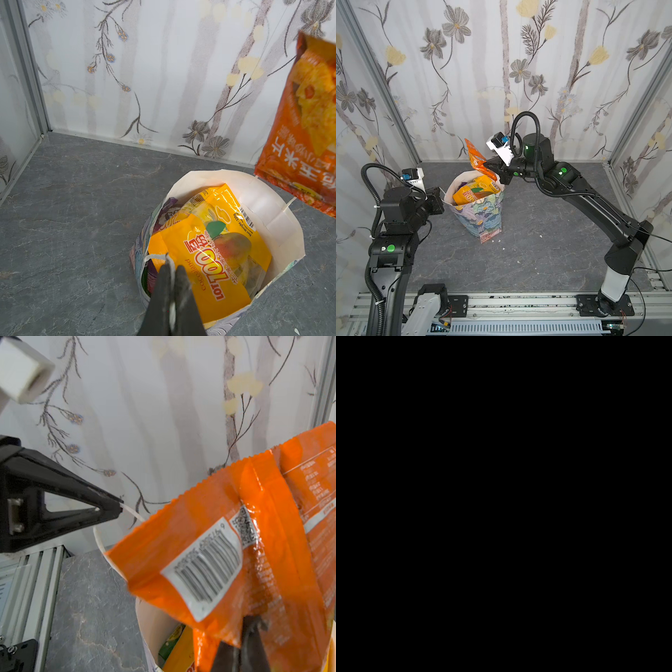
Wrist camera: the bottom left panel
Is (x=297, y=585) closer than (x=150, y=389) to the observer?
Yes

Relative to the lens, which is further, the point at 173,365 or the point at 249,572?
the point at 173,365

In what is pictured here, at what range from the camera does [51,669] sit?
1.692ft

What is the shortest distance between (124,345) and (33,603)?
0.529 metres

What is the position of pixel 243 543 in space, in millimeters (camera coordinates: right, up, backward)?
(29, -14, -88)

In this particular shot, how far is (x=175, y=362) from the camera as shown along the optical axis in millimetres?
479

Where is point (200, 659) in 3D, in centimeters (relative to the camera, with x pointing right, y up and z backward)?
(1.2, -5.1, -8.5)

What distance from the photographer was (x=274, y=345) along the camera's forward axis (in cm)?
46.5

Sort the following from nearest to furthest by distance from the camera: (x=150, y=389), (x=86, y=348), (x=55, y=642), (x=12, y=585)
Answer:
(x=86, y=348), (x=150, y=389), (x=55, y=642), (x=12, y=585)

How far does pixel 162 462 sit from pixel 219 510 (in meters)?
0.527

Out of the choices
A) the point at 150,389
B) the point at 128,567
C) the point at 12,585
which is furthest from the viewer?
the point at 12,585

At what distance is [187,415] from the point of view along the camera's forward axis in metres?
0.544

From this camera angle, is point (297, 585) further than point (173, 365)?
No

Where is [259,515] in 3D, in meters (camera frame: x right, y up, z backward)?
(0.036, -0.004, -0.089)

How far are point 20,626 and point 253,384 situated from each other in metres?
0.678

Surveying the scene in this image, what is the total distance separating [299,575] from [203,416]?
1.668ft

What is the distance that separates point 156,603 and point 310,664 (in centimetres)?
7.3

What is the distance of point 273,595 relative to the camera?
87 millimetres

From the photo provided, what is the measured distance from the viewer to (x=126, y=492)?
648mm

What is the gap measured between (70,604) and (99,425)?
0.362 m

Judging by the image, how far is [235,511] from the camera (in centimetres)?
9.1

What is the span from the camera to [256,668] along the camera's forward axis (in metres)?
0.067

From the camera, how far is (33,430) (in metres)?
0.540
